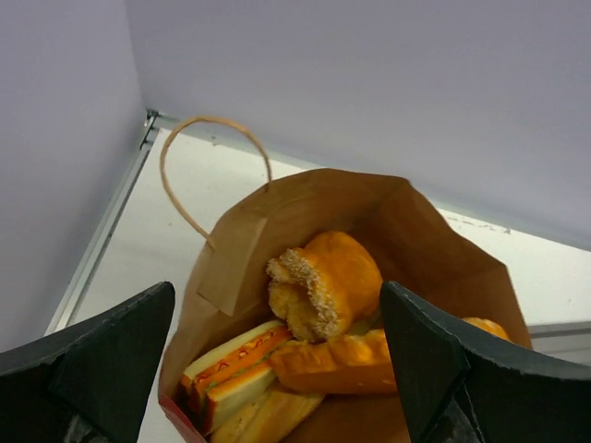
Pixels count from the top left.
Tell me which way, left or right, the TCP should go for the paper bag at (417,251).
Right, as far as I can tell.
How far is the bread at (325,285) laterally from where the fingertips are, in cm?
3.2 centimetres right or so.
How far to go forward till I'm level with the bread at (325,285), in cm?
Approx. 10.9 centimetres.
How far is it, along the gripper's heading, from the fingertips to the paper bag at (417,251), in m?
Estimated 0.150 metres.
